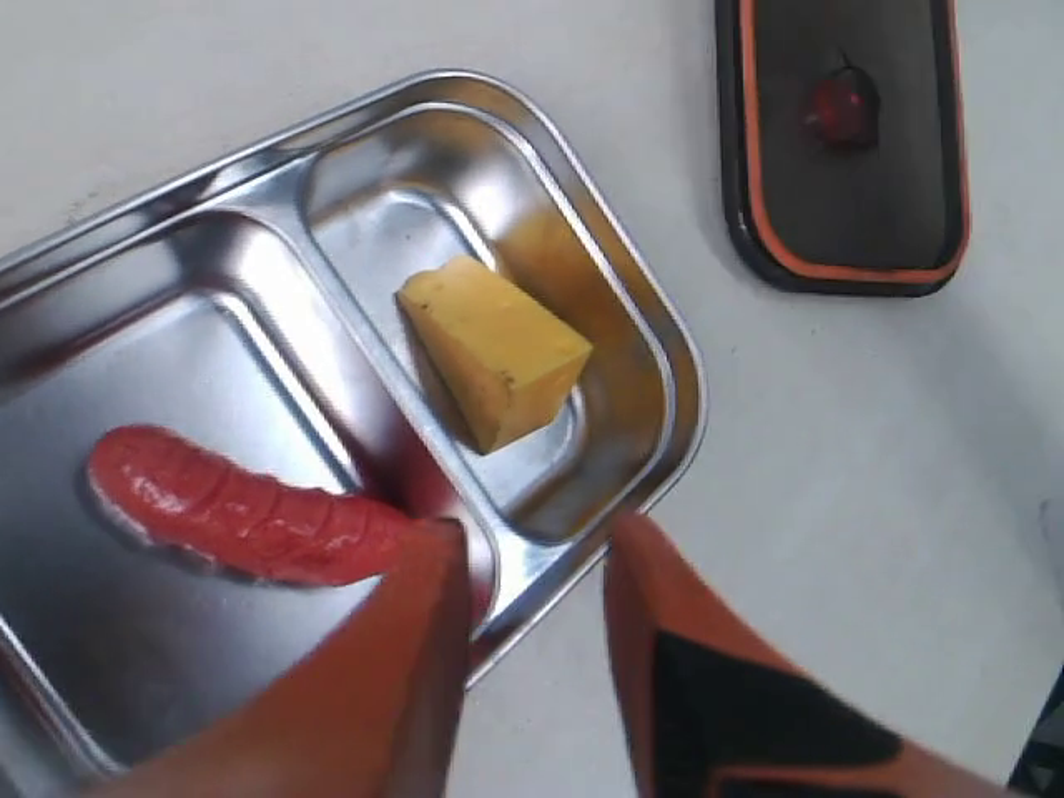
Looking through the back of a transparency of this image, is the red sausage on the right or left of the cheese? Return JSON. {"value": "right"}
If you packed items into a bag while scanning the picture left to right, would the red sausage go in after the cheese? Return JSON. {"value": "no"}
